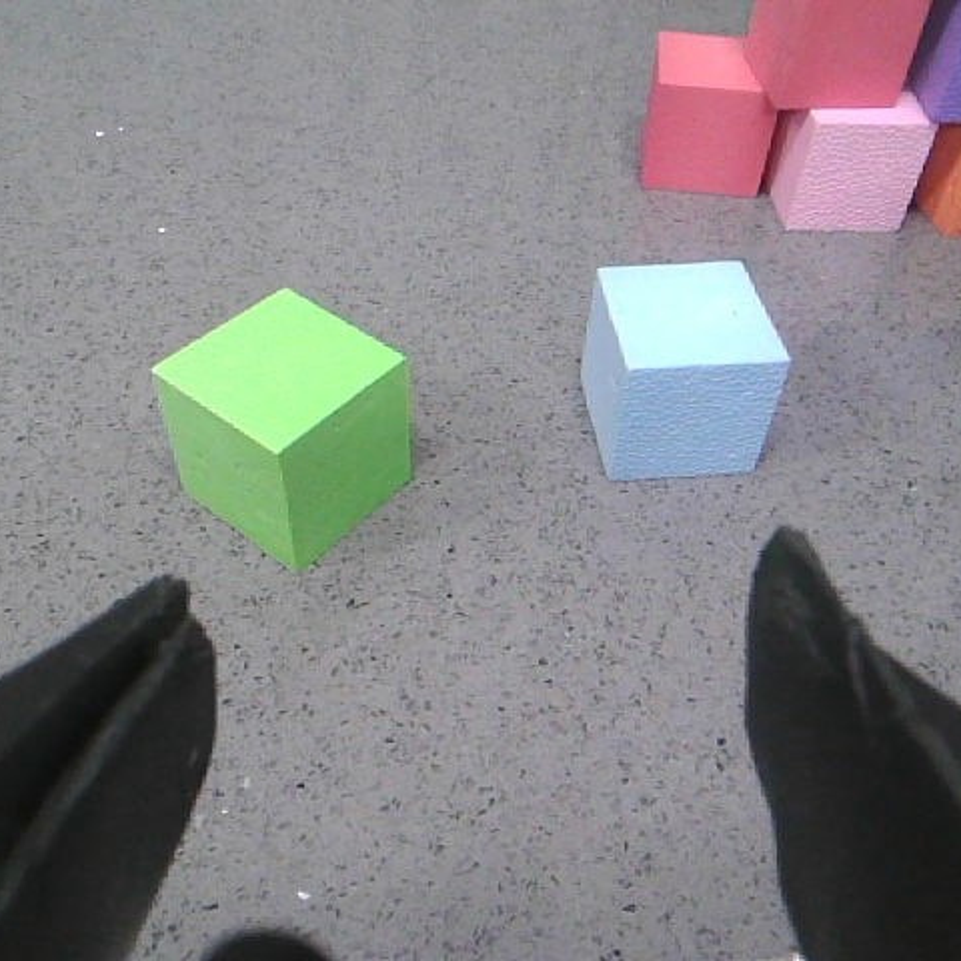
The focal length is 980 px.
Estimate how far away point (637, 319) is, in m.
0.358
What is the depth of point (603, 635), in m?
0.331
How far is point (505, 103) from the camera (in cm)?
59.3
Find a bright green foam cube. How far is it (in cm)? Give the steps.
Pixel: (285, 405)
Endpoints: (215, 328), (370, 512)
Size in pixels = √((370 - 215)² + (512 - 328)²) = 241 px
Actual size ≈ 8.4 cm
Depth = focal length × actual size / size in pixels = 980 × 8.4 / 241 = 34.2 cm
